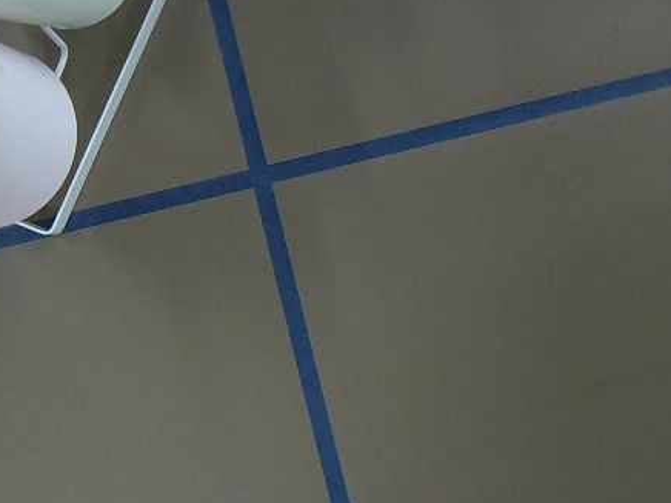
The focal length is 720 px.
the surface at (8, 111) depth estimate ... 25.2 cm
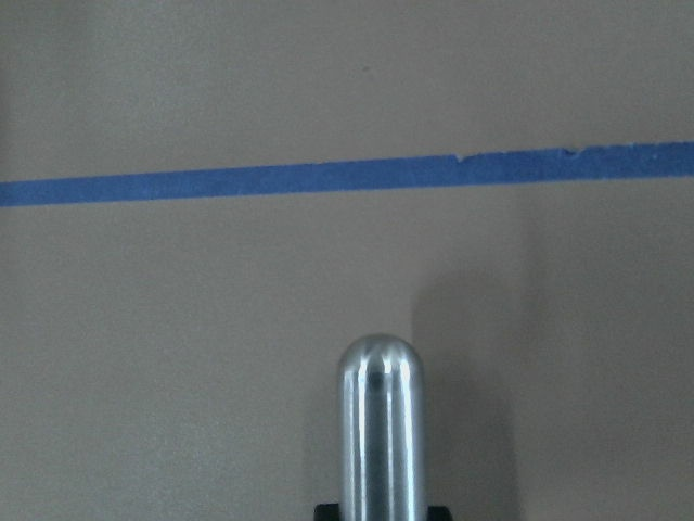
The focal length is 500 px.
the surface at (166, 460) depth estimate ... 19.2 cm
